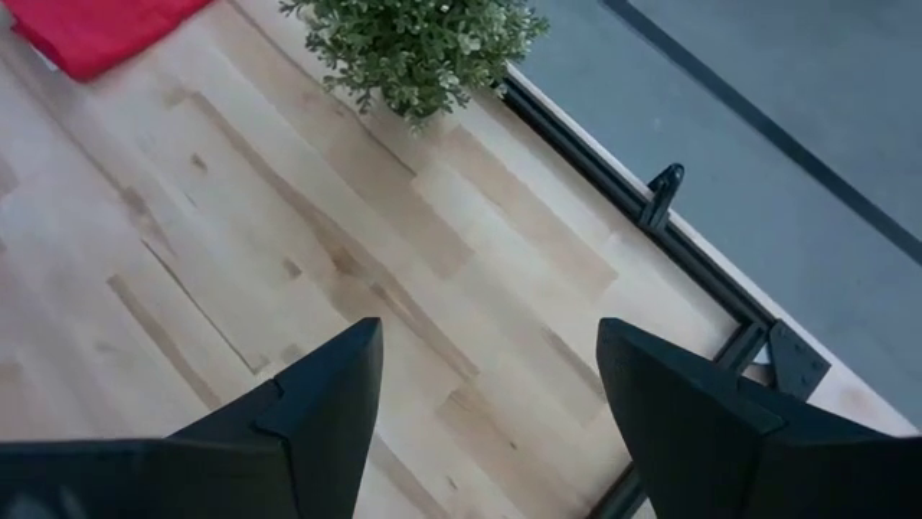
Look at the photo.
Q: what's the forward distance to the black frame rail at <764, 332> from the fingertips along the gripper's axis
A: Roughly 11.5 inches.
Q: Which way should the end effector shift to line up with the black frame rail at <764, 332>, left or right?
A: Right.
Q: Which horizontal and vertical shift centers the end effector on the plant?
A: Left 1.4 inches / up 3.1 inches.
Q: How much farther forward along the tool axis is the plant than the fingertips?
A: Roughly 10.9 inches.
